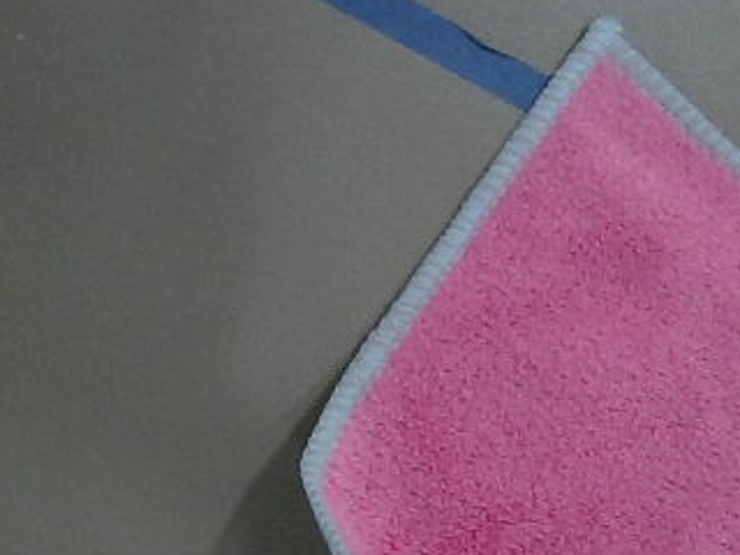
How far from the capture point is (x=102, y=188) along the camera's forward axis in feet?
0.738

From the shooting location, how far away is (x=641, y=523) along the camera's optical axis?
0.835 ft

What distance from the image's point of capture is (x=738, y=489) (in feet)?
0.866

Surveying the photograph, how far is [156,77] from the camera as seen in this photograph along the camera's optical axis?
0.750 feet

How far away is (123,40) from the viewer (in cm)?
22.7

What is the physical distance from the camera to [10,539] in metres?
0.217

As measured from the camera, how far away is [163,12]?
230mm

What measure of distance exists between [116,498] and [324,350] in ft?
0.174

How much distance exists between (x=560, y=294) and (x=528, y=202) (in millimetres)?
23

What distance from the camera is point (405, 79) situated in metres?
0.244

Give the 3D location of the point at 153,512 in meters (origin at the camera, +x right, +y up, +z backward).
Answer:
(-0.045, -0.049, -0.224)

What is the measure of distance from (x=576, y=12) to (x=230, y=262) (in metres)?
0.102

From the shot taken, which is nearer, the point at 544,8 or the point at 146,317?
the point at 146,317

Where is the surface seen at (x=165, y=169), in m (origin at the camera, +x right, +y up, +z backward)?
(-0.042, 0.022, -0.228)

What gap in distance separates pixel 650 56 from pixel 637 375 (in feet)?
0.255

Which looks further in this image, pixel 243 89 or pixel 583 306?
pixel 583 306

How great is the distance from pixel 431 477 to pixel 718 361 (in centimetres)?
8.1

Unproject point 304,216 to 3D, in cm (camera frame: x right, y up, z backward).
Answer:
(-1.4, 1.3, -23.6)

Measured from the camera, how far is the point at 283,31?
237 mm

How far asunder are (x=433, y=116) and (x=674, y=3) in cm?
7.0
